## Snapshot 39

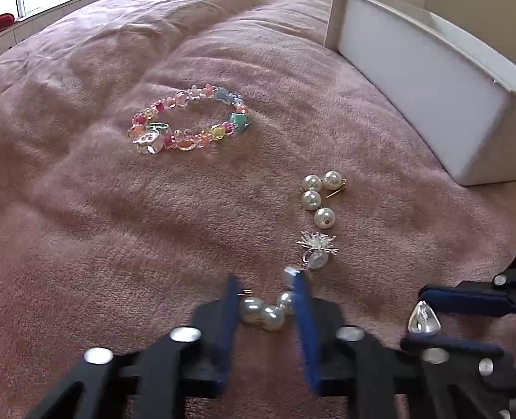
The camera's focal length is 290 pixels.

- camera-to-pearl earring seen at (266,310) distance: 120 mm
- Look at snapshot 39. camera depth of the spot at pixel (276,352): 110 mm
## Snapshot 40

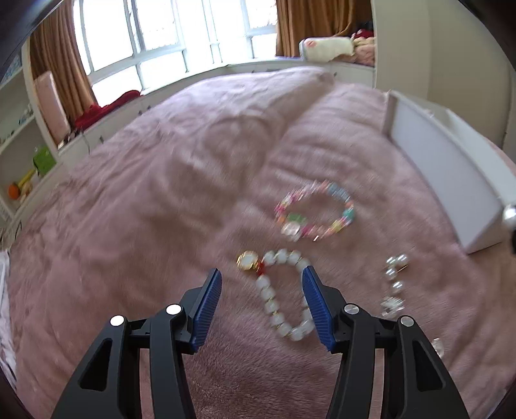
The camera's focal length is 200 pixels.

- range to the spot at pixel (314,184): 219 mm
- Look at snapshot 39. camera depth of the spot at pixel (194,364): 69 mm
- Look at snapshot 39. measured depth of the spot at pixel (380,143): 204 mm
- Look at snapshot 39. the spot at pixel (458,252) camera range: 152 mm
